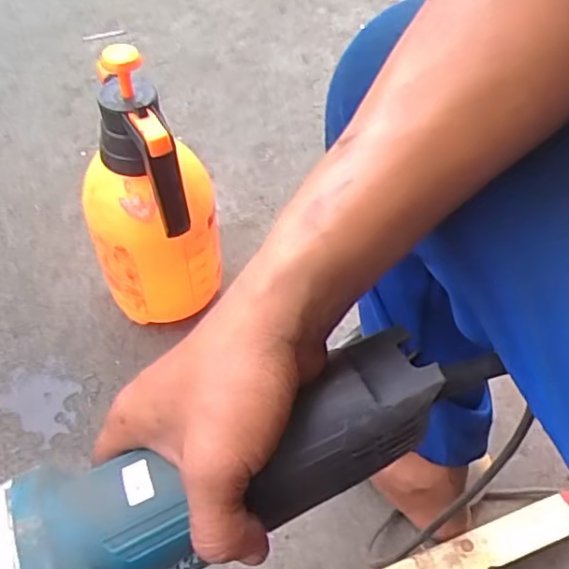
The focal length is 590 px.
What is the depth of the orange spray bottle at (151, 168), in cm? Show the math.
Edge pixels: (114, 43), (171, 323)
Actual span: about 29.2 cm
Span in the image = sqrt((171 - 114)^2 + (323 - 43)^2) = 286 px
Depth = focal length * actual span / span in the image = 590 * 29.2 / 286 = 60.2 cm
